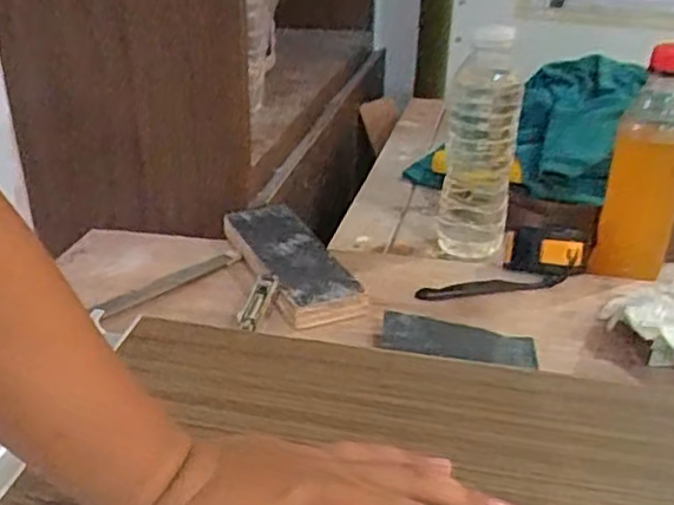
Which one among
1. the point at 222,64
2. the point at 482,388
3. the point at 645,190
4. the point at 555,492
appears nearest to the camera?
the point at 555,492

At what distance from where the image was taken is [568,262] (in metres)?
0.584

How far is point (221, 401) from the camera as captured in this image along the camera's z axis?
0.413m

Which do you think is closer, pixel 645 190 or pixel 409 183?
pixel 645 190

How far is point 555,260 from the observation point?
588mm

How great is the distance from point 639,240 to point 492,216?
112 millimetres

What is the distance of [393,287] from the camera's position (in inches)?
22.98

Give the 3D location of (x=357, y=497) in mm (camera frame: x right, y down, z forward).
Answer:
(8, 101, 303)

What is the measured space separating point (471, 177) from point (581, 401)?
0.272 metres

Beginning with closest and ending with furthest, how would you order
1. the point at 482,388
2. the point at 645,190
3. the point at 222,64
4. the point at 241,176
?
the point at 482,388 → the point at 645,190 → the point at 222,64 → the point at 241,176

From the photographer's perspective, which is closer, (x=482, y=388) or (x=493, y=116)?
(x=482, y=388)

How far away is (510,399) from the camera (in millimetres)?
416

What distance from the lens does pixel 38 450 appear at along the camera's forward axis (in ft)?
0.934

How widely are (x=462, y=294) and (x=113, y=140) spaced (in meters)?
0.416

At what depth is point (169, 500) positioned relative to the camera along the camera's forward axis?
28.7cm

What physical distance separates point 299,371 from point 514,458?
0.129 meters

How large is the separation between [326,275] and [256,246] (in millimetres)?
77

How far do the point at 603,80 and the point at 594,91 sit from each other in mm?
12

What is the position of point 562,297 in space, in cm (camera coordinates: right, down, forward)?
(16.6, 3.5, 57.0)

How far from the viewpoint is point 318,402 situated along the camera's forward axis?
1.356 ft

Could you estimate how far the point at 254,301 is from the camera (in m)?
0.519

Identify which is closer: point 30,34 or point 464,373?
point 464,373

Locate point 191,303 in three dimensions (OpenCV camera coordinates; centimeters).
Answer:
(-11.3, 4.0, 56.7)
